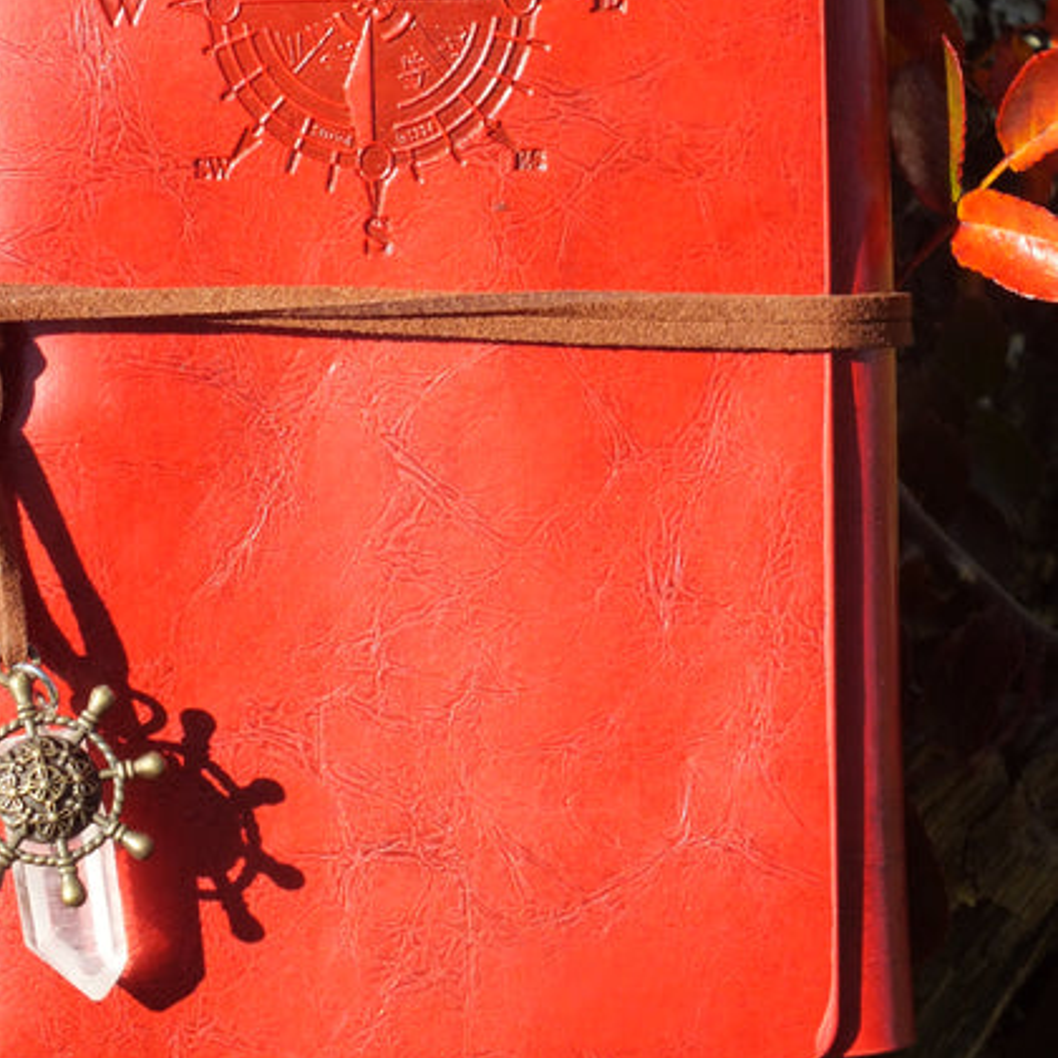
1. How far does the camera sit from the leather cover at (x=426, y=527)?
Looks like 0.321 meters.
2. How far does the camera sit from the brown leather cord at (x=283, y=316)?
Looks like 0.319 meters.
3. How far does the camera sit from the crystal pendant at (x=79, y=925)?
Looks like 0.320 meters.
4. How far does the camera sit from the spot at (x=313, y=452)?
Looks like 0.322 meters.
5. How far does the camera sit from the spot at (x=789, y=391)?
Looks like 0.320 meters.
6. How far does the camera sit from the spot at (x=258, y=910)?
Looks like 0.323 meters.
